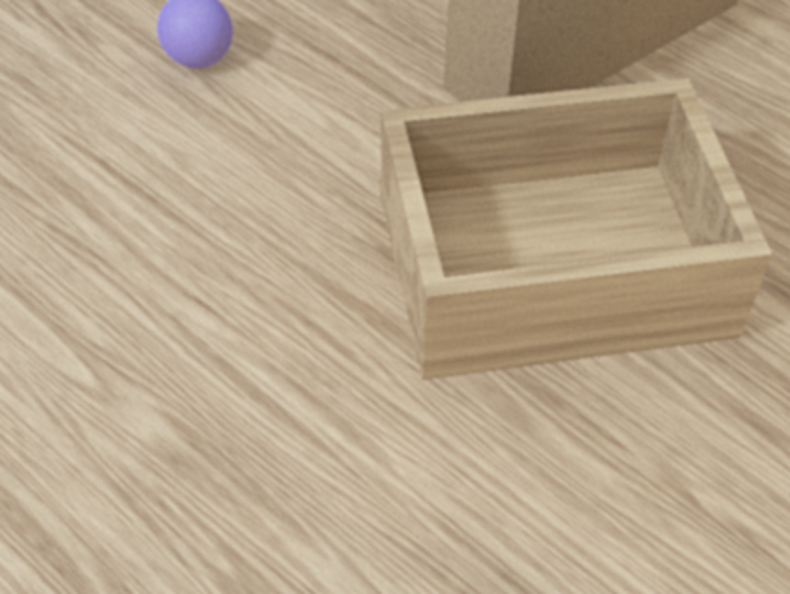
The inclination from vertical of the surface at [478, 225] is 90°.
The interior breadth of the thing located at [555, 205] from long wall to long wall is 95 mm.
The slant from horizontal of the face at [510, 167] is 90°.
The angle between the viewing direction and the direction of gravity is 40°.
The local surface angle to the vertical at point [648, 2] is 0°.
